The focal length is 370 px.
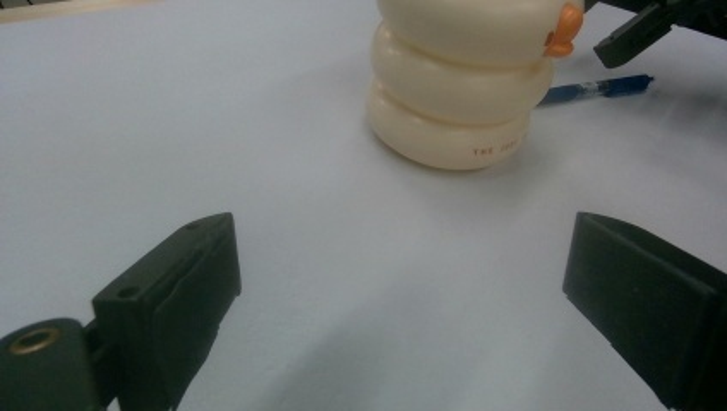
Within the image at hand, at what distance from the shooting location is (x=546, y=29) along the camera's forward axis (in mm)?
158

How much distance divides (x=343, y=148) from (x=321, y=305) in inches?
4.20

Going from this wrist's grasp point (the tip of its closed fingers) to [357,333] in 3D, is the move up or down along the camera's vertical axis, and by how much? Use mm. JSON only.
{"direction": "down", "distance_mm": 44}

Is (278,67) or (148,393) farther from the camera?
(278,67)

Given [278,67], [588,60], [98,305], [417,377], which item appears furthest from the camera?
[588,60]

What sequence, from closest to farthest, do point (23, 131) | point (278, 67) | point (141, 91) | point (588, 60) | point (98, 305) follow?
point (98, 305)
point (23, 131)
point (141, 91)
point (278, 67)
point (588, 60)

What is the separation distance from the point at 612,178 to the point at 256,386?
235 millimetres

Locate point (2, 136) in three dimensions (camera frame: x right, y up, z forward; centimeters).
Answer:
(-20.5, 4.0, 21.0)

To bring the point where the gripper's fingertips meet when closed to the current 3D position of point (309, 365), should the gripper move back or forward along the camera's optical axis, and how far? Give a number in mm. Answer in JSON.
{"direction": "forward", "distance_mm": 27}

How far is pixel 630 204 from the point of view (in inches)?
8.58

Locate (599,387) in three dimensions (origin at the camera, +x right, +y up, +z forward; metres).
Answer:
(0.092, -0.071, 0.144)

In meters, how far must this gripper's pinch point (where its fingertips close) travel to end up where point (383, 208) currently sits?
0.086

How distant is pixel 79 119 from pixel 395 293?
0.717 ft

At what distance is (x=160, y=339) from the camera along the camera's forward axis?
60mm

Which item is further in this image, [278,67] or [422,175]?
[278,67]

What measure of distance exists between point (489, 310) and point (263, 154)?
0.148 meters

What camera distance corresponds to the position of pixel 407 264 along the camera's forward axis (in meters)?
0.176

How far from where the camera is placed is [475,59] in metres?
0.168

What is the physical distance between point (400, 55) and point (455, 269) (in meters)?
0.110

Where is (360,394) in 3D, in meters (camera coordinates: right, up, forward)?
(-0.001, -0.069, 0.135)

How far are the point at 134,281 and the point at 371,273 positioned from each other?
0.118 m

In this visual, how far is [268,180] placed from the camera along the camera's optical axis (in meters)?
0.205

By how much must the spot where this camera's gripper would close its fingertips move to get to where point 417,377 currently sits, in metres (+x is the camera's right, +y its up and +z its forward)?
(0.011, -0.058, 0.027)

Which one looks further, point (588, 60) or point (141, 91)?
point (588, 60)

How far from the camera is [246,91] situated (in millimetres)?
263

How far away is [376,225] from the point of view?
0.625 feet

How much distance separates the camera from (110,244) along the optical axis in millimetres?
169
